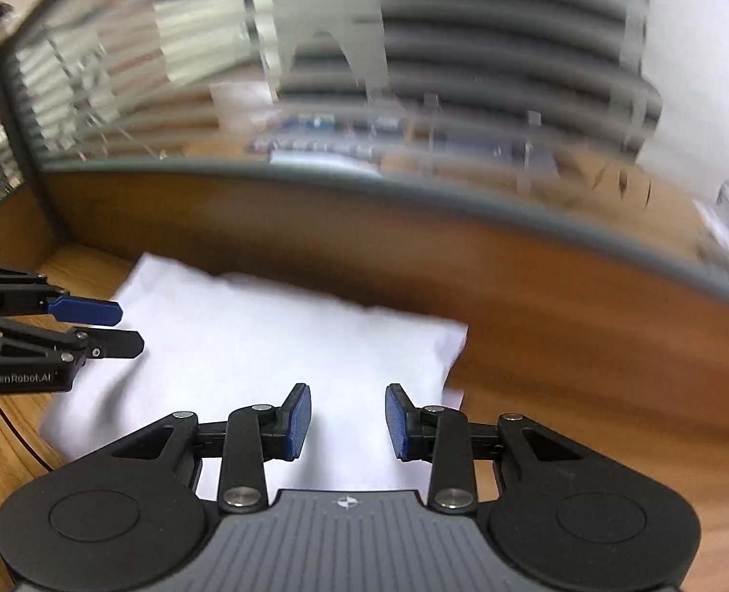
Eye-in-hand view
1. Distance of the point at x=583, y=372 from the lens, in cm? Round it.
approx. 22 cm
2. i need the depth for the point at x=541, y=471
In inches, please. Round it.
approx. 2 in
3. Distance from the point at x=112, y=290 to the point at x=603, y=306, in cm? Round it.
approx. 46 cm
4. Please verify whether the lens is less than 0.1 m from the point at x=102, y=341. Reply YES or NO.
NO
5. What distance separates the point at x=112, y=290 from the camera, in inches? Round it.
approx. 13 in
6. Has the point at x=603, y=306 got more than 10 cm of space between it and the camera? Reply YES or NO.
YES
